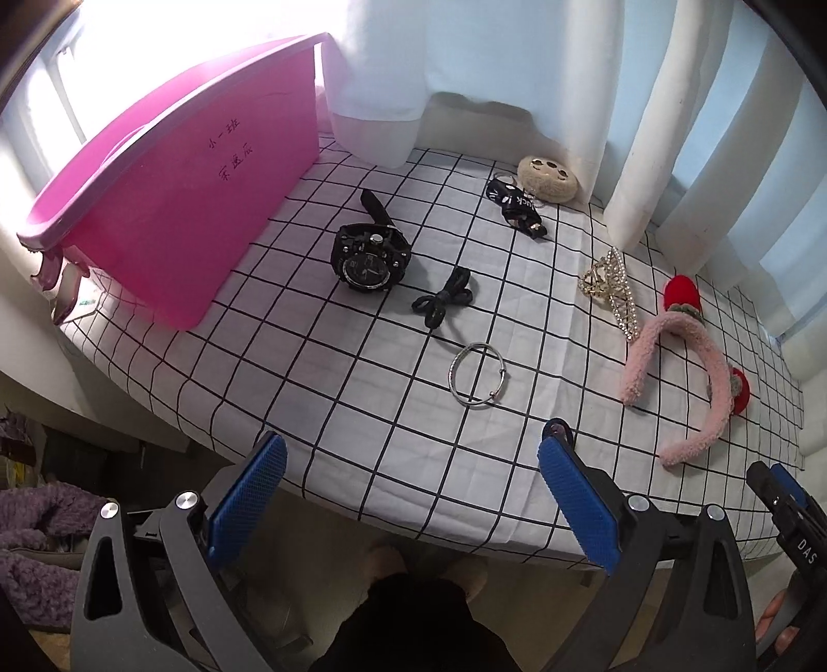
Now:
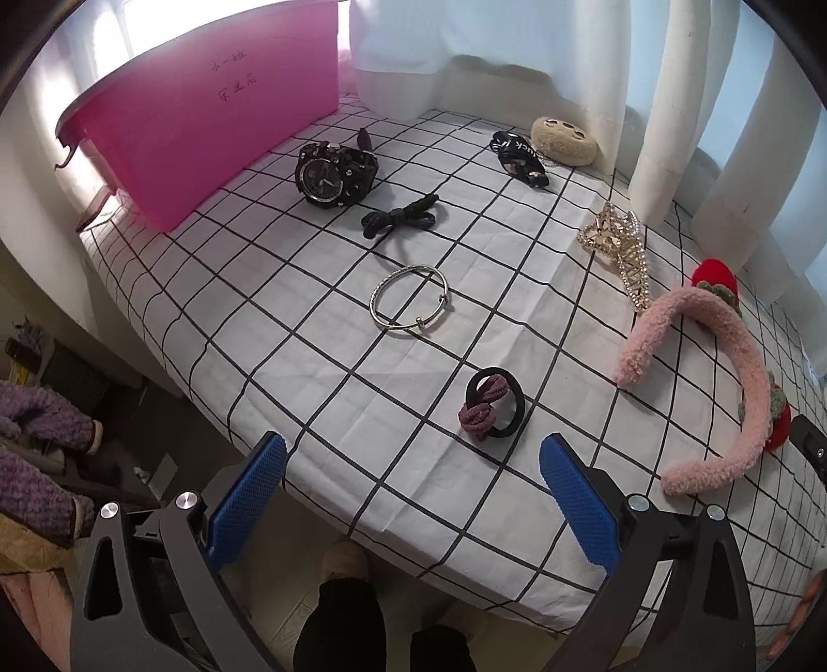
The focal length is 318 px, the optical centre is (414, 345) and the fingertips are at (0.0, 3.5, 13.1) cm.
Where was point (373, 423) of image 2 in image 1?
[483, 476]
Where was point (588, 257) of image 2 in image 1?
[588, 302]
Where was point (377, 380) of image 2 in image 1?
[475, 446]
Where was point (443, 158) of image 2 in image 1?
[451, 217]
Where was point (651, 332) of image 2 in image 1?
[643, 362]
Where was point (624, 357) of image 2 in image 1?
[627, 385]
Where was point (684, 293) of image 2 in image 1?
[661, 321]
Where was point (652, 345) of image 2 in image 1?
[644, 371]
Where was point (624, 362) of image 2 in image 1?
[628, 389]
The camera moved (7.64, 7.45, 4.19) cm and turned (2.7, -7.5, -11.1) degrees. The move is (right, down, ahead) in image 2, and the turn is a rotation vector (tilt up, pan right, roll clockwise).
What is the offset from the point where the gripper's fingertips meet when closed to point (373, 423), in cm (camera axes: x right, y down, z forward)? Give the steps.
Match in image 1: (483, 476)
Lens distortion: small
Without the rotation = (483, 476) rotated by (-2.7, 7.5, 11.1) degrees = (500, 514)
Disparity in x = 500 - 373 = 127 px
Pixels from centre = 500 - 414 = 86 px
Depth = (focal length * move right - pixels from centre * move ahead) / disparity = (318 * 7.64 - 86 * 4.19) / 127 = (2429.52 - 360.34) / 127 = 2069.18 / 127 = 16.3 cm
Right of the camera = (x - centre x) * depth / focal length = (373 - 414) * 16.3 / 318 = -2.1 cm
Down from the camera = (y - centre y) * depth / focal length = (423 - 345) * 16.3 / 318 = 4.0 cm
Offset = (right, down, depth) - fingertips = (-2.1, 4.0, 16.3) - (0.0, 3.5, 13.1) = (-2.1, 0.5, 3.2) cm
Between the fingers? no
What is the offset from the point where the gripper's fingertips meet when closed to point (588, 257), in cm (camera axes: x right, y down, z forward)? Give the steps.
Match in image 1: (588, 302)
Lens distortion: too large to triangulate
Depth ~ 21.2 cm
Right of the camera ~ 13.4 cm
Down from the camera ~ -6.8 cm
Offset = (right, down, depth) - fingertips = (13.4, -6.8, 21.2) - (0.0, 3.5, 13.1) = (13.4, -10.3, 8.1) cm
Between the fingers? no
